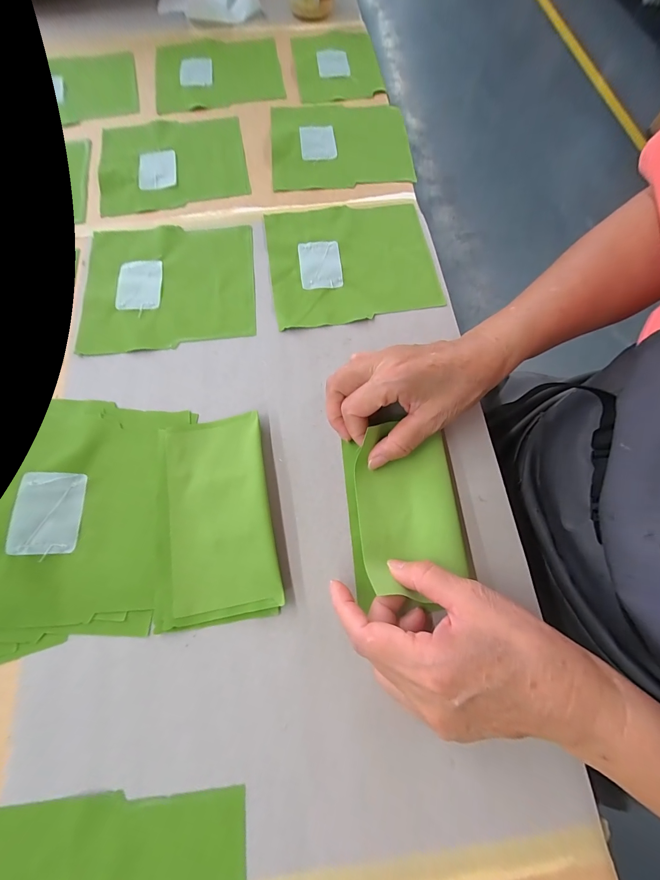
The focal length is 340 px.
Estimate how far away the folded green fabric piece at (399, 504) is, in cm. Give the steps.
Endpoints: (396, 423), (413, 601)
Physical span ≈ 13.9 cm
Span in pixels = √((413 - 396)² + (601 - 423)²) = 179 px
Depth = focal length · physical span / span in pixels = 340 · 13.9 / 179 = 26.4 cm
